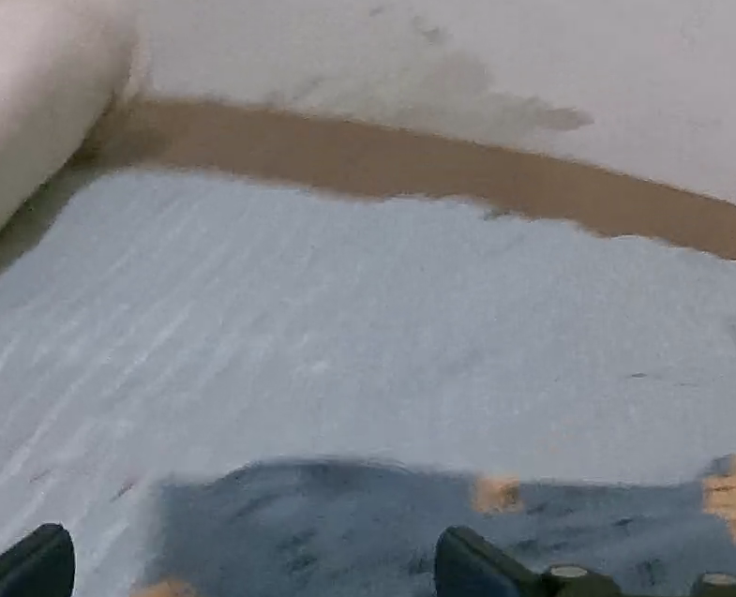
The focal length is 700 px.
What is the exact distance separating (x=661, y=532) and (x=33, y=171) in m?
0.500

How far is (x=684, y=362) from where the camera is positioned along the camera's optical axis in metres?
0.459

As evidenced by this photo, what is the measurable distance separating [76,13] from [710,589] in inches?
32.06

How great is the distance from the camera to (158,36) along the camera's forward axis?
4.821 feet

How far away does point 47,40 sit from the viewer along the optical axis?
1.867 feet

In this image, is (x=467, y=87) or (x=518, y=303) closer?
(x=518, y=303)

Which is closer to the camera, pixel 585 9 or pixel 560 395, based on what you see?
pixel 560 395

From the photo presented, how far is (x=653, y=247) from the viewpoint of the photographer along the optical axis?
676 mm

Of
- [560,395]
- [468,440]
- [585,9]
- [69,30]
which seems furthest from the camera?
[585,9]

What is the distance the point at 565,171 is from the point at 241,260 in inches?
38.23

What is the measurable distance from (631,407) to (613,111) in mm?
1192

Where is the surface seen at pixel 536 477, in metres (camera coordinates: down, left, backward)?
(0.080, -0.079, -0.306)

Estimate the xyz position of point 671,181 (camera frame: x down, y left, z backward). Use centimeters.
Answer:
(-27.2, -68.9, -144.8)

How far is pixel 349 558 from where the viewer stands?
0.689 ft

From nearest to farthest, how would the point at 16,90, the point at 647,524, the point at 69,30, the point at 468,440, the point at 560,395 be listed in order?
the point at 647,524 < the point at 468,440 < the point at 560,395 < the point at 16,90 < the point at 69,30

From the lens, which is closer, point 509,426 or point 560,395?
point 509,426

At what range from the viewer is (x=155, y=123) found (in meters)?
1.212

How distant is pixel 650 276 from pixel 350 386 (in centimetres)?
36.8

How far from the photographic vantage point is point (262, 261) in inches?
19.89

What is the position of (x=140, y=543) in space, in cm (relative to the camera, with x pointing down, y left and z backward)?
(9.0, 8.3, -23.6)

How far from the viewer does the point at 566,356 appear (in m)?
0.437

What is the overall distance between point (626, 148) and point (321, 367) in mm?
1274

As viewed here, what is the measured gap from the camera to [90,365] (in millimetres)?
346
